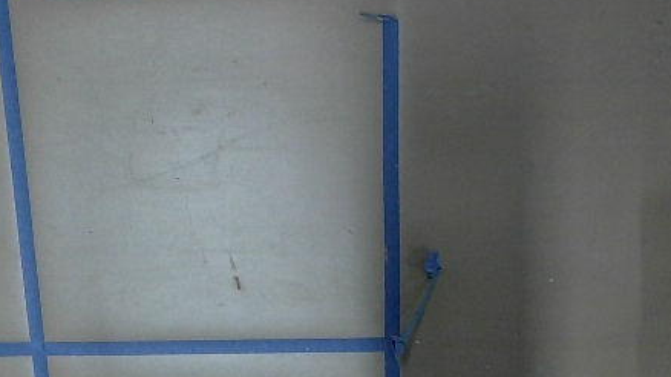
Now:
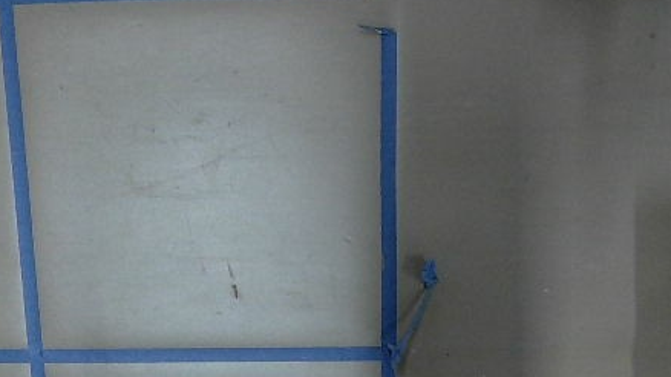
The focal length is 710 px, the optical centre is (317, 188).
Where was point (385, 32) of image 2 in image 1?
[386, 20]
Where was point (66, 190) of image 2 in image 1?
[65, 183]
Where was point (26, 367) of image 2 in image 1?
[29, 359]
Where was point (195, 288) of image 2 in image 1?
[196, 280]
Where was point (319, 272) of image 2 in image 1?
[321, 263]
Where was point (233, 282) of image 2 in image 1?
[235, 274]
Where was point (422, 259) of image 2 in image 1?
[425, 250]
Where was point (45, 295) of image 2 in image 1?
[45, 288]
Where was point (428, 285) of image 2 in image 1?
[431, 276]
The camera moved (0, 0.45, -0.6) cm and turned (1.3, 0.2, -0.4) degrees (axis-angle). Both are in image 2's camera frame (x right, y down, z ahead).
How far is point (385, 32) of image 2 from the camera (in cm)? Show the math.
Match in image 1: (386, 20)
Lens distortion: small
With the camera's turn undone = (386, 20) rotated by (-1.3, -0.2, 0.4) degrees = (384, 37)
Disparity in y = 37 − 32 = 5 px, too small to triangulate
Depth ≈ 44.1 cm
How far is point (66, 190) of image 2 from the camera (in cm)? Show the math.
Match in image 1: (65, 183)
Lens distortion: small
With the camera's turn undone = (65, 183) rotated by (-1.3, -0.2, 0.4) degrees = (62, 197)
Disparity in y = 197 − 190 = 7 px, too small to triangulate
Depth ≈ 46.6 cm
